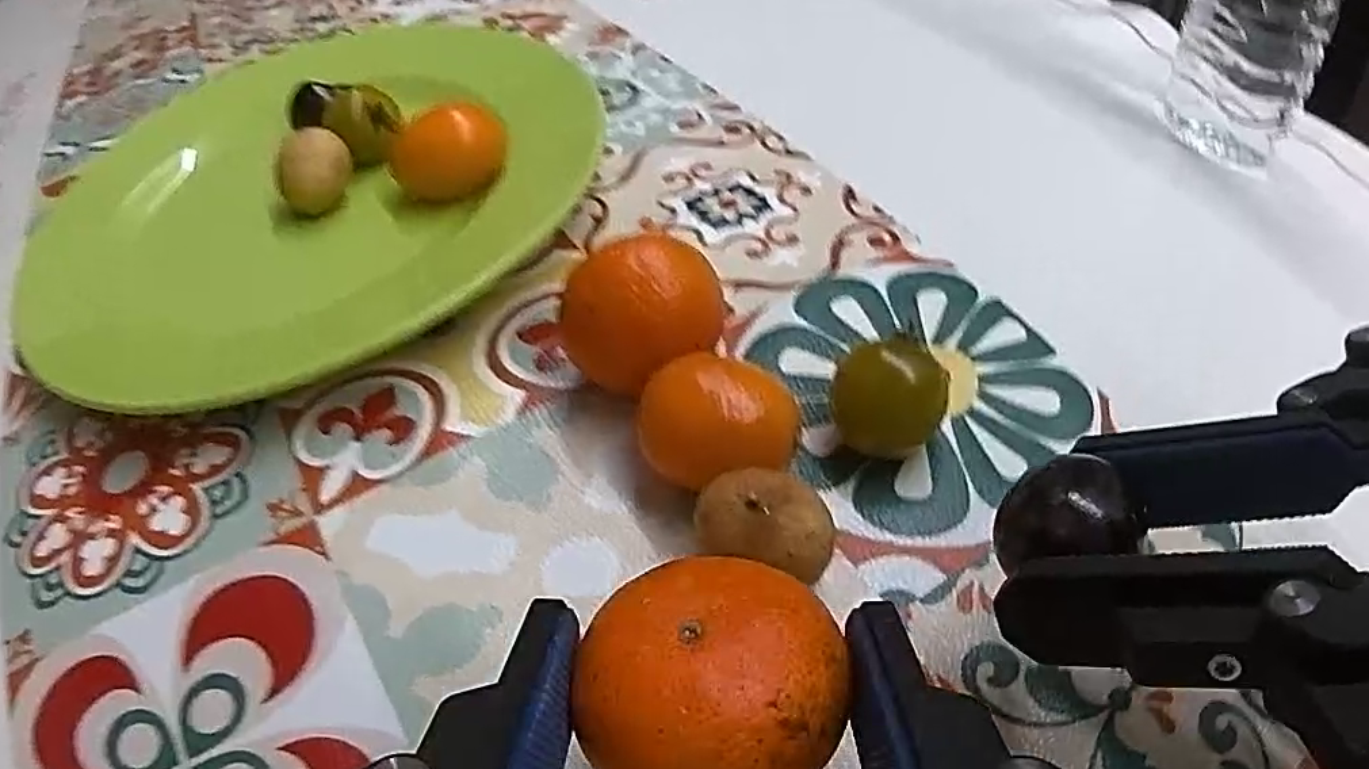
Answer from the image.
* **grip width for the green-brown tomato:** 0.028 meters
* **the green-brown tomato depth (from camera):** 0.183 meters
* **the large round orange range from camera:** 0.105 meters
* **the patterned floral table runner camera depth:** 0.147 meters
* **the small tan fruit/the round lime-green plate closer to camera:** The small tan fruit
